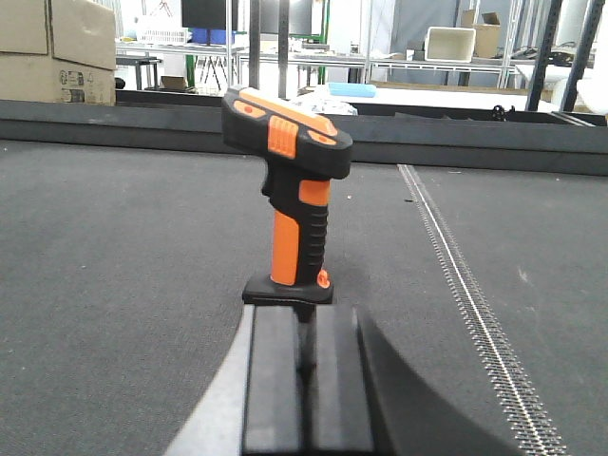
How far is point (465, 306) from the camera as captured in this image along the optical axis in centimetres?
44.1

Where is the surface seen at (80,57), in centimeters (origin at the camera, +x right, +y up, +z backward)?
(-47.8, 33.8, -101.7)

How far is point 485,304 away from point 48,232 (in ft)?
1.586

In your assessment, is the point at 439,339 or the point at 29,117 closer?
the point at 439,339

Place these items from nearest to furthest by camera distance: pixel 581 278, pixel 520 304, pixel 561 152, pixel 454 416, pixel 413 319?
1. pixel 454 416
2. pixel 413 319
3. pixel 520 304
4. pixel 581 278
5. pixel 561 152

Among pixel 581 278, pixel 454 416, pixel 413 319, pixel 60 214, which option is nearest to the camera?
pixel 454 416

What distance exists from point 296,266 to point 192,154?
1.859 ft

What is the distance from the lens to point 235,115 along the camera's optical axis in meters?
0.343

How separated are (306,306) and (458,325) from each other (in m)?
0.134

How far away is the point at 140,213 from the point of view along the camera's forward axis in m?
0.619

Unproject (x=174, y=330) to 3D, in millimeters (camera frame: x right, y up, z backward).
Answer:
(-105, -95, -386)

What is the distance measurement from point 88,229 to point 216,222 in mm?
149

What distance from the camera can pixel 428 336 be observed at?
1.292 ft

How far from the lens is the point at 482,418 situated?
31.3 centimetres

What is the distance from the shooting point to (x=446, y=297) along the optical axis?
17.81 inches

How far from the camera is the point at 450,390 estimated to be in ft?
1.103

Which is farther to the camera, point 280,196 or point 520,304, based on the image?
point 520,304

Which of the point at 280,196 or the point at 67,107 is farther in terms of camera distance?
the point at 67,107

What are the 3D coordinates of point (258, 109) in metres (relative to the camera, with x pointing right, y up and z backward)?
(-0.033, 0.078, -0.350)

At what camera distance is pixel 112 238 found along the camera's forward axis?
0.542 m

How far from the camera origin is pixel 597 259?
544mm

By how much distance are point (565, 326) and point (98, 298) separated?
1.362ft

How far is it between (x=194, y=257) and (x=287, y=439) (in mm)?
443
